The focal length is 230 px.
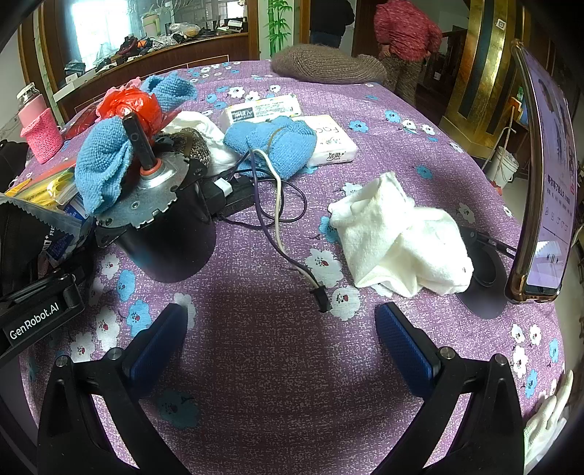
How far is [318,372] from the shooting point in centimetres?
9.2

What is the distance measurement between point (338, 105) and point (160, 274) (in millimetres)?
281

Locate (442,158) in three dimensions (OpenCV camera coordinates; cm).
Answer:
(17.8, -9.1, 18.9)

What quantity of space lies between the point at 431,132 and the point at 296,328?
0.953 feet

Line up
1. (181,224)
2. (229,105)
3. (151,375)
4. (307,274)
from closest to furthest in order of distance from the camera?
(151,375), (181,224), (307,274), (229,105)

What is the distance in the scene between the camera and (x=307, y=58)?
1.021 ft

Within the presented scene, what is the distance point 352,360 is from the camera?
3.69 inches

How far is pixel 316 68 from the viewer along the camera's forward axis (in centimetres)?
31.5

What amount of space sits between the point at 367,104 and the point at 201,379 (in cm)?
33.6

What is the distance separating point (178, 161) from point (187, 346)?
0.092m

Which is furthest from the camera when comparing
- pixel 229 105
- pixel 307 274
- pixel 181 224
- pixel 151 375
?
pixel 229 105

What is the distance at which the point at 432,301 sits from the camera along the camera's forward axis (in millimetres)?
107

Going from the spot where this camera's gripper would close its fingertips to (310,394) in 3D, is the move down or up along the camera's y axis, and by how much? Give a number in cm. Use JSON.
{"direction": "down", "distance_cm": 3.3}

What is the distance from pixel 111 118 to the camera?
67 mm

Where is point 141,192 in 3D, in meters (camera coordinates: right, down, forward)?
(-0.063, -0.022, 0.088)

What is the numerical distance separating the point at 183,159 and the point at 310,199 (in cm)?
8.8

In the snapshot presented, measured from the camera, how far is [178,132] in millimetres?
131

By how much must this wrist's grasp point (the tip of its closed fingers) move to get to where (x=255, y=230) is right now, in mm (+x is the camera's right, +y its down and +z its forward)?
(-16, -43, 10)

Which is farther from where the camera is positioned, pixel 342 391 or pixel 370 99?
pixel 370 99

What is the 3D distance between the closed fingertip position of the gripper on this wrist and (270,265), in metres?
0.024

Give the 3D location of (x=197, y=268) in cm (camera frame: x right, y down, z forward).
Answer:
(-4.7, 1.5, 12.1)

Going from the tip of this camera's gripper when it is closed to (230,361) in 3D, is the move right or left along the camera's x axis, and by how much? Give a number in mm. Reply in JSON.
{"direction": "left", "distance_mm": 25}

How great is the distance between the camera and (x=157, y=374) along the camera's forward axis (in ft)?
0.233

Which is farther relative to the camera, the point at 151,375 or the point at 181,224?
the point at 181,224

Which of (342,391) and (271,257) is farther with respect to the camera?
(271,257)

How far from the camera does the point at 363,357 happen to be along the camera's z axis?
3.70 inches

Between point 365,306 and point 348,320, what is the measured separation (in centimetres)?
1.2
